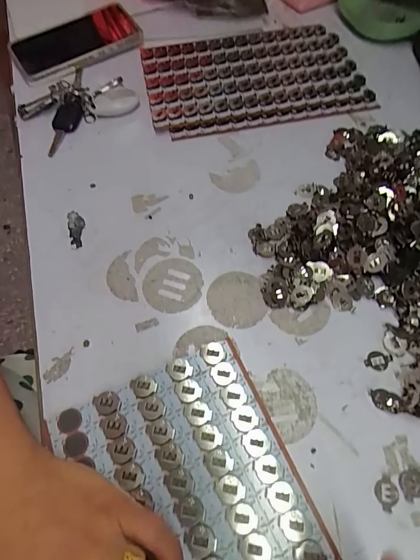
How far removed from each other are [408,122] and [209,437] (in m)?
0.398

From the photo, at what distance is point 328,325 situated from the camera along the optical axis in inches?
11.92

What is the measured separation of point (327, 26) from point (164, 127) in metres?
0.263

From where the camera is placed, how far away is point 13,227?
1283 mm

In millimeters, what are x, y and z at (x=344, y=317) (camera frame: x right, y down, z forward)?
(115, 33, 307)

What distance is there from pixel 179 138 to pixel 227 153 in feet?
0.197

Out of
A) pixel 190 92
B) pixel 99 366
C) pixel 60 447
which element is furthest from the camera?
pixel 190 92

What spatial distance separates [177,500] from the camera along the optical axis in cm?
24.6

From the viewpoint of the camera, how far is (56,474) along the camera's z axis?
0.771 feet

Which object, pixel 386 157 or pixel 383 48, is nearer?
pixel 386 157

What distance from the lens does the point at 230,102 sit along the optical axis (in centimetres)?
41.4

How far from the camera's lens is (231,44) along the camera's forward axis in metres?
0.461

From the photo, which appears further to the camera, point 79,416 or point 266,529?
point 79,416

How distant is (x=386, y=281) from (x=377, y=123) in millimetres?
204

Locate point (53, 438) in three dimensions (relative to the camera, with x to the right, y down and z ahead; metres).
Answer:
(-0.116, 0.118, 0.266)

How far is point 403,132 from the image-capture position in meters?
0.393

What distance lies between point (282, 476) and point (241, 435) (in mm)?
38

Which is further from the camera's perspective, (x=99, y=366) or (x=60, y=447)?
(x=99, y=366)

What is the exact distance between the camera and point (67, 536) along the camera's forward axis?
20.3cm

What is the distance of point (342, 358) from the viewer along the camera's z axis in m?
0.290

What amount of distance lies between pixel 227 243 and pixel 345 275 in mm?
111

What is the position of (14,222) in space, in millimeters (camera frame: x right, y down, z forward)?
(-707, -207, 1294)

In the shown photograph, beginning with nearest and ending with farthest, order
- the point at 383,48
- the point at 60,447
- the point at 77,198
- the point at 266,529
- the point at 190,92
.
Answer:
the point at 266,529 → the point at 60,447 → the point at 77,198 → the point at 190,92 → the point at 383,48
